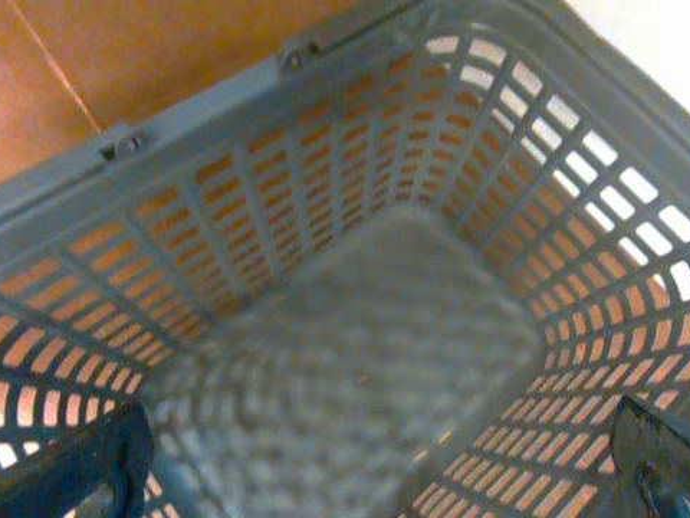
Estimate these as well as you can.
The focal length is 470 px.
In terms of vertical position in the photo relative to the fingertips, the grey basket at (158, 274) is further up.
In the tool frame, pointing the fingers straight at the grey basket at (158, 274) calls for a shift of 155mm to the left and 76mm down.
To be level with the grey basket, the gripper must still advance 210mm.
